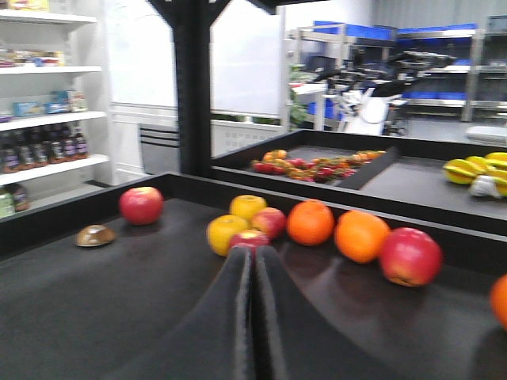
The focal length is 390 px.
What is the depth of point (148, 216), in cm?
90.2
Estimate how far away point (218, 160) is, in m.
1.280
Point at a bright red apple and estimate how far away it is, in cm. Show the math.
Location: (270, 221)
Opposite edges: (256, 213), (283, 229)
Span in pixels = sqrt((283 - 256)^2 + (229 - 213)^2) = 31 px
True span: about 6.7 cm
Distance = focal length * true span / span in pixels = 390 * 6.7 / 31 = 84.3 cm
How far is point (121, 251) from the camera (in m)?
0.796
